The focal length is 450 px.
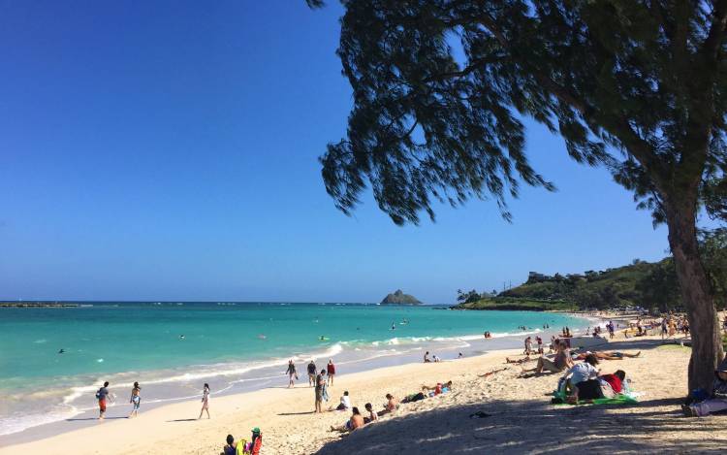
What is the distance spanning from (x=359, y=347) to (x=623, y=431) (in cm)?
3523

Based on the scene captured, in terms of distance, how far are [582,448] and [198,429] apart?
11.7 metres

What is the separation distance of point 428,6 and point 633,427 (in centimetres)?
657

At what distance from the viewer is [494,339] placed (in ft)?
159

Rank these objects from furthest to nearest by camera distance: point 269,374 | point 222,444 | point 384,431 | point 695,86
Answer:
1. point 269,374
2. point 222,444
3. point 384,431
4. point 695,86

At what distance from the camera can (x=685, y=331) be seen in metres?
30.6

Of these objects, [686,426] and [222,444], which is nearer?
[686,426]

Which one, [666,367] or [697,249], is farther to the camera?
[666,367]

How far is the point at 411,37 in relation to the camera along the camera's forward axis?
684 cm

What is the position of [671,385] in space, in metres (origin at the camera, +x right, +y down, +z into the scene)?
(6.55, 3.36, 9.66)

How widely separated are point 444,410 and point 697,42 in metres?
8.02

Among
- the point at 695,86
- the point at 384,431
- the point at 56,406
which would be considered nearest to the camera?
the point at 695,86

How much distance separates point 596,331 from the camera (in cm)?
3628

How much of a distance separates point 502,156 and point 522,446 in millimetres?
4047

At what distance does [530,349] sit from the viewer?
29.6 m

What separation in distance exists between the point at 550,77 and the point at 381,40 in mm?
2464

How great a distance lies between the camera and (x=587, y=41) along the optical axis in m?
6.03

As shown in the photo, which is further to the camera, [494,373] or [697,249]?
[494,373]

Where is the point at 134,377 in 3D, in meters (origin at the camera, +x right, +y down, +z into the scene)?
(-11.96, 7.84, 23.70)

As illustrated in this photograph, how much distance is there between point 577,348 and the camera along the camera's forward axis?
23328 mm

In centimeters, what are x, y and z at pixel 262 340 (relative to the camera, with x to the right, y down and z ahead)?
(-1019, 1131, 4569)

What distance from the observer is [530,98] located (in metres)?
7.03

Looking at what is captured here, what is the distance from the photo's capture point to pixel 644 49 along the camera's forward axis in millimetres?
4754
